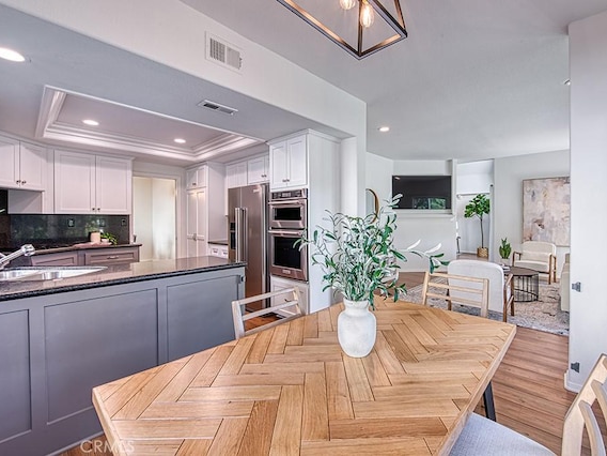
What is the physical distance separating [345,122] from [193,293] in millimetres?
2365

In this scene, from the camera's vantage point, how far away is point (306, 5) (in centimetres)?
203

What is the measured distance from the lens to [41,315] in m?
1.66

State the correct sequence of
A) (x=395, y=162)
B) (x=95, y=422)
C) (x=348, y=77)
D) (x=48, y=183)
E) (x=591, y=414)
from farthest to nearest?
1. (x=395, y=162)
2. (x=48, y=183)
3. (x=348, y=77)
4. (x=95, y=422)
5. (x=591, y=414)

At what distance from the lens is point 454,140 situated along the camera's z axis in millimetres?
5499

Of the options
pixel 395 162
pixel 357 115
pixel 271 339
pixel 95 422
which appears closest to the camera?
pixel 271 339

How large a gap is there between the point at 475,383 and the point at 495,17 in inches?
96.0

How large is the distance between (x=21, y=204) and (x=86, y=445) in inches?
154

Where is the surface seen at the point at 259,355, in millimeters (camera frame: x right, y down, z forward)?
(-175, 509, 1212)

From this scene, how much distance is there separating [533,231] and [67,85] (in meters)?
7.96

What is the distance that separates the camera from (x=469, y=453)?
1005 mm

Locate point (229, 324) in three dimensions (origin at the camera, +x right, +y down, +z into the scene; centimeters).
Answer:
(-62, 81, 255)

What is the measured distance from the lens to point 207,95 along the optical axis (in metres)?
2.42

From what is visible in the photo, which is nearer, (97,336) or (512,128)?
(97,336)

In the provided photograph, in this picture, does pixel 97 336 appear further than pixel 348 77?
No

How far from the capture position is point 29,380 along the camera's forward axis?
63.8 inches

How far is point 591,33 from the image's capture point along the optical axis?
6.75ft

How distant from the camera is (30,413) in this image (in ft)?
5.32

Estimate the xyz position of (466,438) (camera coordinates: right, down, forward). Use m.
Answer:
(0.59, 0.76, 1.06)

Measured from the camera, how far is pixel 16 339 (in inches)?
62.5

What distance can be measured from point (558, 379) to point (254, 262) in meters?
3.38

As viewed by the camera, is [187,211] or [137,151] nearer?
[137,151]

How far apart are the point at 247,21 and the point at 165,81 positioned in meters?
0.73
